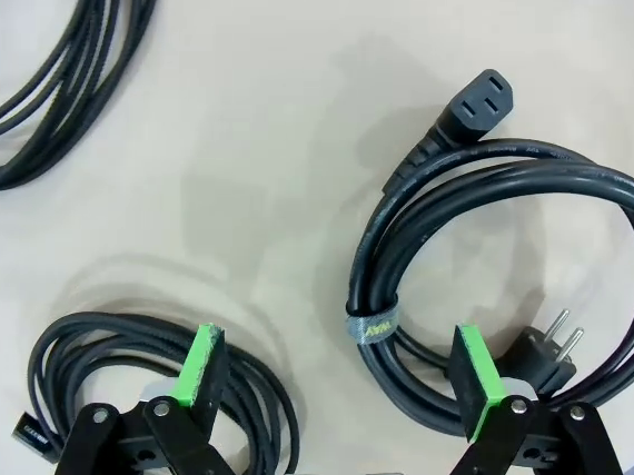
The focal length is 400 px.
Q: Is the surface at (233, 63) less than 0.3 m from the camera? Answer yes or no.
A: yes
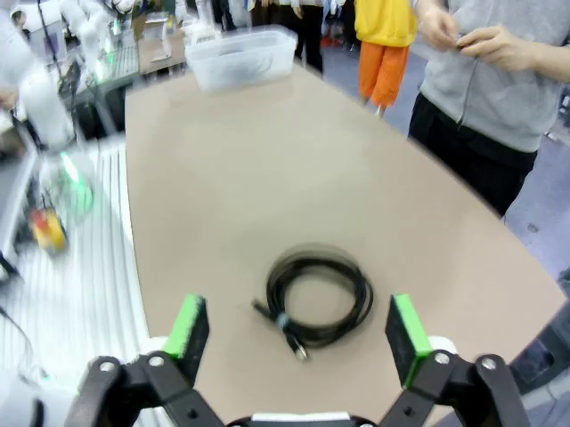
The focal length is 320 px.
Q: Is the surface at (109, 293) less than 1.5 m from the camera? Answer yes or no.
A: yes
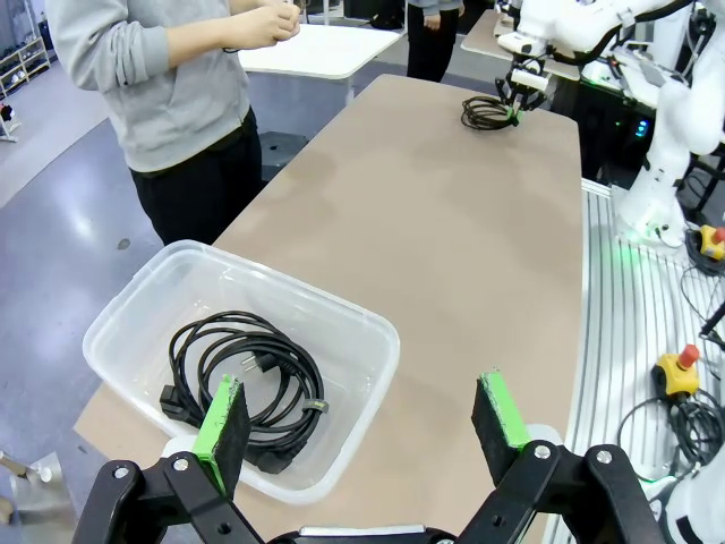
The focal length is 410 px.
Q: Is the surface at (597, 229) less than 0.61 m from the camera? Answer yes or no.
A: no
